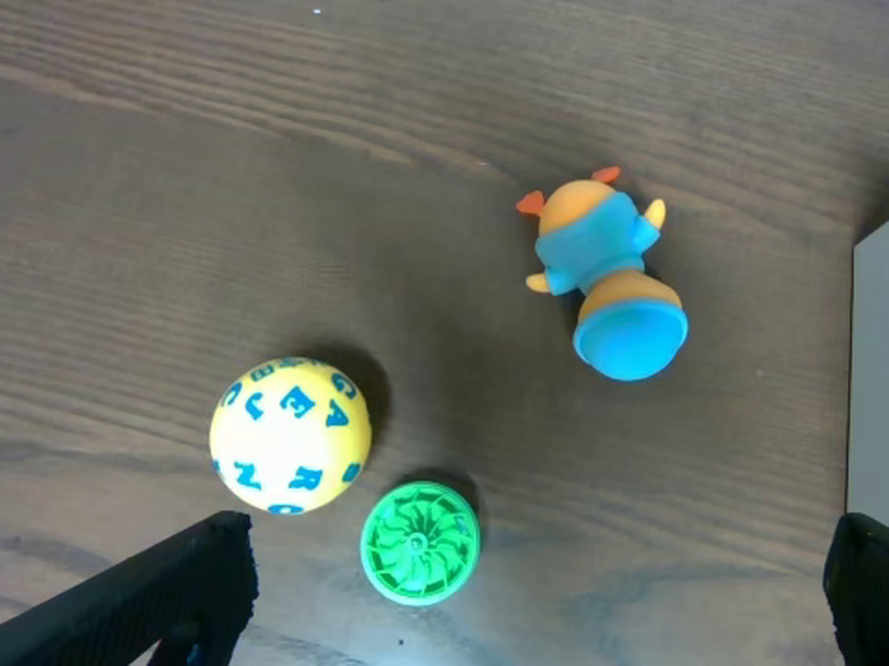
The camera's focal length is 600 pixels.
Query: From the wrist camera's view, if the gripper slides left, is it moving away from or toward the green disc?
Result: toward
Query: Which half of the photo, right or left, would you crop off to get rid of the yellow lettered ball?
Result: left
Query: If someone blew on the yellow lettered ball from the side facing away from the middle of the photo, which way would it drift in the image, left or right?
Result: right
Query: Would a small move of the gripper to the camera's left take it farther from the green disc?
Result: no
